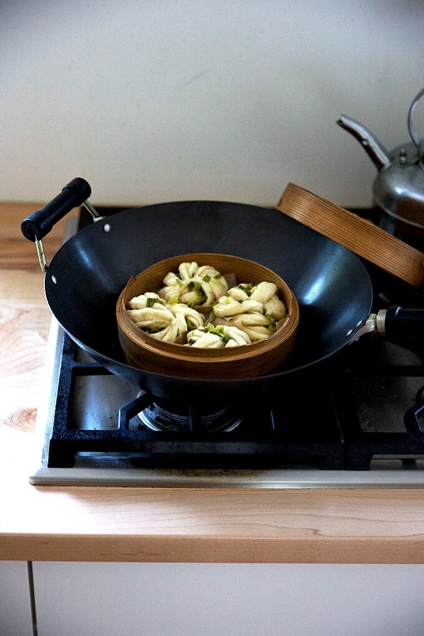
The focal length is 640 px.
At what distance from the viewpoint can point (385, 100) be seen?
46.9 inches

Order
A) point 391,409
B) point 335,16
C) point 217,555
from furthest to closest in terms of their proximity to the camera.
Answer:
point 335,16
point 391,409
point 217,555

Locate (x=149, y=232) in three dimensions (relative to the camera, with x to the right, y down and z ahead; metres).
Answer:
(-0.10, -0.14, 1.04)

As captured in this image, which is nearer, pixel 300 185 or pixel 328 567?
pixel 328 567

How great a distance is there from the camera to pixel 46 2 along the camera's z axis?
3.51ft

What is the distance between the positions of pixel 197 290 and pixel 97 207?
451 mm

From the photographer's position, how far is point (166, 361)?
30.3 inches

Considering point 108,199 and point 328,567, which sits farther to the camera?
point 108,199

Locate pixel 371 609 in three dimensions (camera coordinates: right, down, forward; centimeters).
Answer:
(20, 36, 79)

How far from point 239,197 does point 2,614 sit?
86 cm

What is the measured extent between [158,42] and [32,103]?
26cm

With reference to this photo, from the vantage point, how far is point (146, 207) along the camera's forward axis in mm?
1040

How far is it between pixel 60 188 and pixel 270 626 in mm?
879

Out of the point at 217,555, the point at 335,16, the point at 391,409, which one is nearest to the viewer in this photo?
the point at 217,555

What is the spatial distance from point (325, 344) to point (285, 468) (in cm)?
19

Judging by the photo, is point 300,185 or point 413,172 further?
point 300,185

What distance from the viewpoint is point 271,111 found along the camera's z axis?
1.19 m

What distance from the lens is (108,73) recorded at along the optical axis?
115 cm

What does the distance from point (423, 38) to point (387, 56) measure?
67mm

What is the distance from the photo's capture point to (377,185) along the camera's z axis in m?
1.06

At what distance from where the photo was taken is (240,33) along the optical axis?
112 cm

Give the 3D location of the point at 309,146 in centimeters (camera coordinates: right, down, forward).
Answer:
(19, -33, 123)

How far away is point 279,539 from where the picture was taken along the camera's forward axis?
69cm
